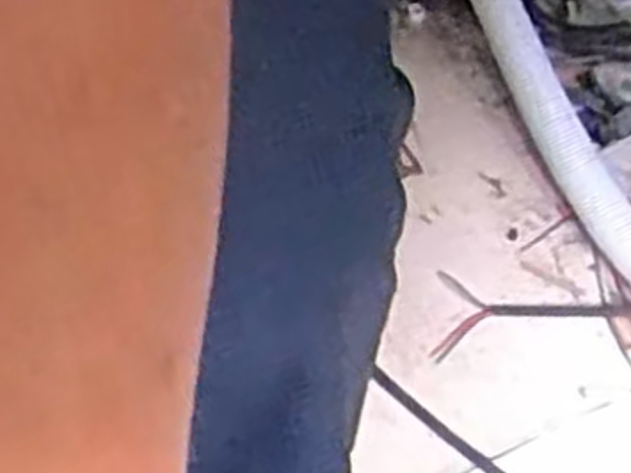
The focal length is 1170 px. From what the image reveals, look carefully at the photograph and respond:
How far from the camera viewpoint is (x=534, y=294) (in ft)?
2.611

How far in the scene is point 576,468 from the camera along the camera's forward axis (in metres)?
0.728

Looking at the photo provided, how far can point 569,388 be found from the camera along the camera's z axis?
2.475ft

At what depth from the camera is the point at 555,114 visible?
32.46 inches

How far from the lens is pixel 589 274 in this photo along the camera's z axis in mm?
803

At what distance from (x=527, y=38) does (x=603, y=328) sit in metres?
0.217

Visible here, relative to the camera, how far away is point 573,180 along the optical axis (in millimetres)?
819

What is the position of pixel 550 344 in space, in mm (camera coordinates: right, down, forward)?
(154, 70, 774)

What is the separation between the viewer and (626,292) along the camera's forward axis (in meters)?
0.791

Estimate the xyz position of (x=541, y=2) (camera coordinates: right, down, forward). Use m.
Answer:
(0.176, -0.182, 0.899)

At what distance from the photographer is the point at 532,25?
838 mm

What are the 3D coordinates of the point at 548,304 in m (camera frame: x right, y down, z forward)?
(0.156, 0.045, 0.790)

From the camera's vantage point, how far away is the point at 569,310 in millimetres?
787
